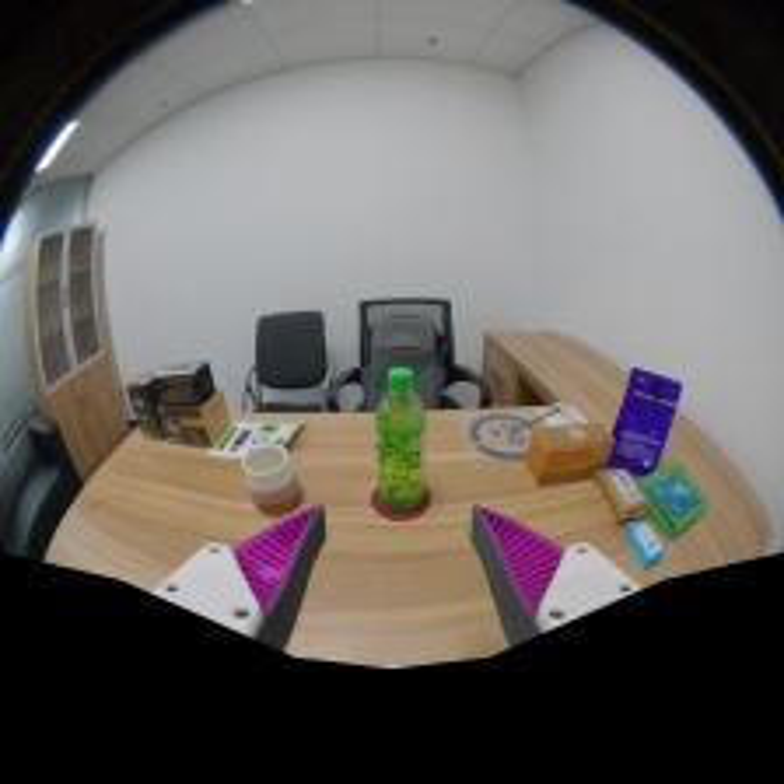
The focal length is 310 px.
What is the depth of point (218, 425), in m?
0.58
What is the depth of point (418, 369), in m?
1.22
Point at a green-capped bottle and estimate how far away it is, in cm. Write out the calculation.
Location: (400, 421)
Edge pixels: (379, 439), (421, 439)
Apparent span = 421 − 379 = 42 px
Physical span ≈ 5.2 cm
Depth = focal length × physical span ÷ apparent span = 310 × 5.2 ÷ 42 = 38.4 cm
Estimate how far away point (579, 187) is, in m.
0.98
